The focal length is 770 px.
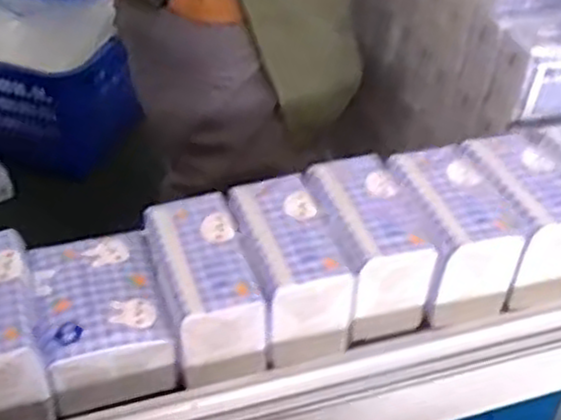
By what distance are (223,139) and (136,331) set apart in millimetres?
487

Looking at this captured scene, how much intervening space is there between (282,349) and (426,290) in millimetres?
121

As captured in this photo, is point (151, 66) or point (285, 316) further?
point (151, 66)

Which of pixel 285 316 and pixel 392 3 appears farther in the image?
pixel 392 3

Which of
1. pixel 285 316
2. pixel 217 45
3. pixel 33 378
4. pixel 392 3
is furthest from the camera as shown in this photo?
pixel 392 3

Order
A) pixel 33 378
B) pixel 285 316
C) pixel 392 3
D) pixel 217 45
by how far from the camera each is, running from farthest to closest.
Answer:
pixel 392 3, pixel 217 45, pixel 285 316, pixel 33 378

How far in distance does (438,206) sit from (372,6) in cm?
60.2

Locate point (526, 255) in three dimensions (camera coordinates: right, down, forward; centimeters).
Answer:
(18.8, 3.5, 60.3)

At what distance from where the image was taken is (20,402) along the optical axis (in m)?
0.514

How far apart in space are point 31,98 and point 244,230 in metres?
1.564

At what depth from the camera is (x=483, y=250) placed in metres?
0.574

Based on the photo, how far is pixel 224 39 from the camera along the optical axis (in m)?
0.888

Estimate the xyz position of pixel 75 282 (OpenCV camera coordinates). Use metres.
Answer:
(-0.151, 0.053, 0.561)

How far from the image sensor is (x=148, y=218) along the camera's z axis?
1.973ft

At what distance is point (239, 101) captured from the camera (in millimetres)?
942

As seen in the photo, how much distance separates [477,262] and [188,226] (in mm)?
217

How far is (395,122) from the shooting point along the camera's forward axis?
1.115 metres

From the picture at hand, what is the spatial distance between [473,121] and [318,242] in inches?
16.35

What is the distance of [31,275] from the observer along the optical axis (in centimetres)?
55.5

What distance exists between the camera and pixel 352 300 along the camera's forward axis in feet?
1.866

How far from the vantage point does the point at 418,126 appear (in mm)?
1060

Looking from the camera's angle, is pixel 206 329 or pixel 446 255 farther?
pixel 446 255

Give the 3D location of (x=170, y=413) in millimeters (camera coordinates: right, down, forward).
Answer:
(-73, 136, 509)
